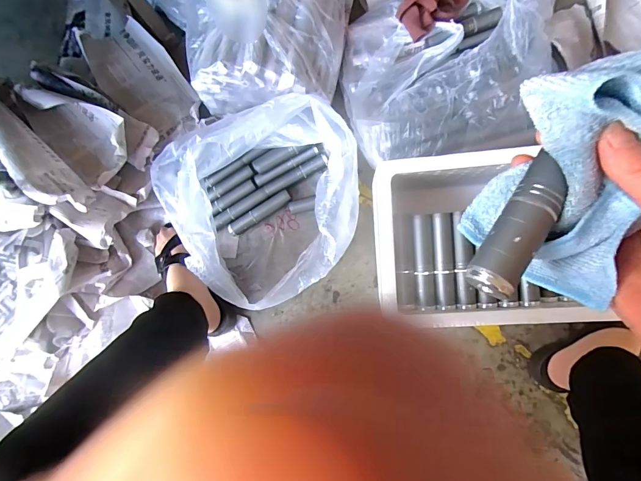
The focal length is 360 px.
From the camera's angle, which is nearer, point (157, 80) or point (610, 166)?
point (610, 166)

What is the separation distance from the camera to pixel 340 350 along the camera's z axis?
2.116ft

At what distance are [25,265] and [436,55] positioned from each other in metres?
0.78

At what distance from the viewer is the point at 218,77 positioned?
0.61m

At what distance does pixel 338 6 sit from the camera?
0.64 meters

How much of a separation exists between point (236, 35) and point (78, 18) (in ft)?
1.48

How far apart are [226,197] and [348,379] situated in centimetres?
40.2

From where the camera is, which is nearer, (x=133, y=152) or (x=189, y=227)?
(x=189, y=227)

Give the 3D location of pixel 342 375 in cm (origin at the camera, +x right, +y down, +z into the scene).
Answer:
(3.8, 23.8, 64.0)

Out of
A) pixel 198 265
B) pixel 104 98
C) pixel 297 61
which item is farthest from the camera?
pixel 104 98

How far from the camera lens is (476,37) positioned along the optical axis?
0.62m

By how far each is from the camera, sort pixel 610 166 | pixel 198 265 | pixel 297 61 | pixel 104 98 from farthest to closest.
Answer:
pixel 104 98, pixel 297 61, pixel 198 265, pixel 610 166

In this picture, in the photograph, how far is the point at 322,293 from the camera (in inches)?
25.93

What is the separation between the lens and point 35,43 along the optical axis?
0.87 metres

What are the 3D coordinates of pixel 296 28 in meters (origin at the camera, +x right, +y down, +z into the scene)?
(-0.041, -0.351, 0.598)

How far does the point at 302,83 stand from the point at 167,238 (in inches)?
14.51

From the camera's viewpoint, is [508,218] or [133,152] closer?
[508,218]

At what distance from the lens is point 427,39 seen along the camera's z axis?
626 mm

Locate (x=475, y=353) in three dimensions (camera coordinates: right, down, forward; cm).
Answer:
(26.4, 19.3, 62.3)

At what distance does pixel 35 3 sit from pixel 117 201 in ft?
2.14

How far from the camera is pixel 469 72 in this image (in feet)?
1.93

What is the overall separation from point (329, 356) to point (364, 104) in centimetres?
44.8

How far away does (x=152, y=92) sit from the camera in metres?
0.70
